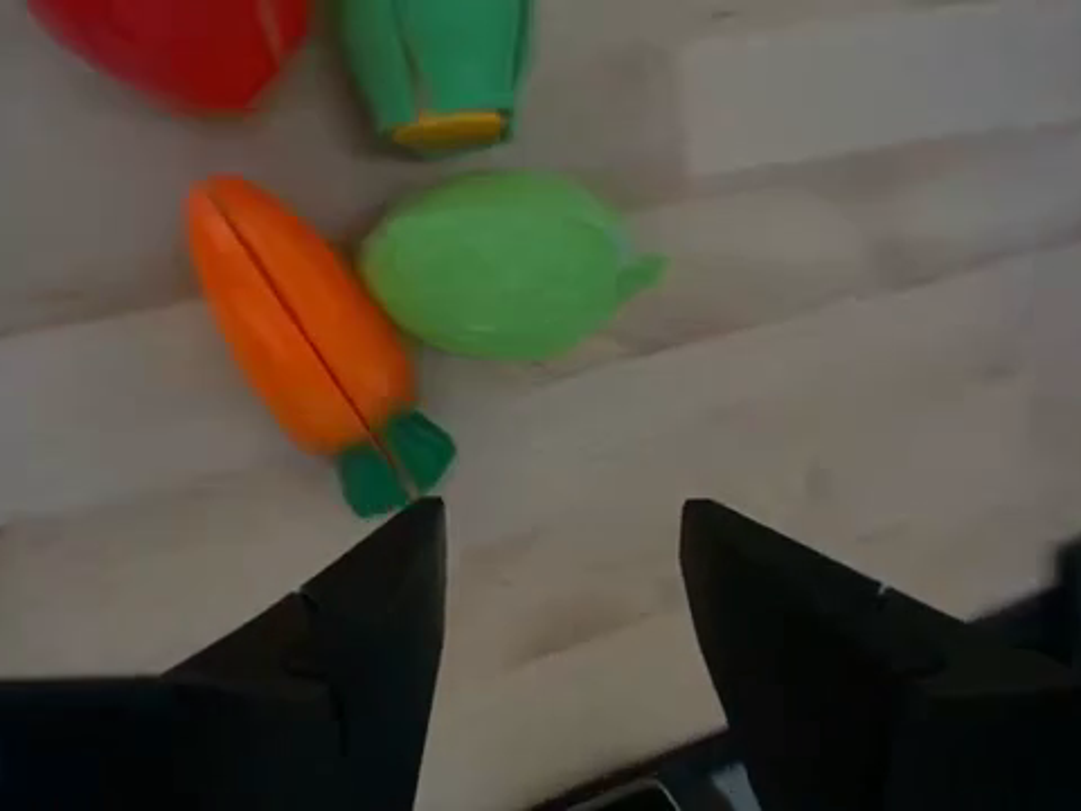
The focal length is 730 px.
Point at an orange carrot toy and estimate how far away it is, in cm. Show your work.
Location: (307, 330)
Opposite edges: (252, 379), (369, 299)
Span in pixels = √((369 - 252)² + (379 - 299)²) = 142 px
Real span ≈ 3.4 cm
Depth = focal length × real span / span in pixels = 730 × 3.4 / 142 = 17.5 cm
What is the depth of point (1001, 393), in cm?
29.8
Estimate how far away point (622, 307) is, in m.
0.237
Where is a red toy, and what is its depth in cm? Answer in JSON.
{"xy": [197, 52], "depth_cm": 14.7}
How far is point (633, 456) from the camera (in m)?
0.249
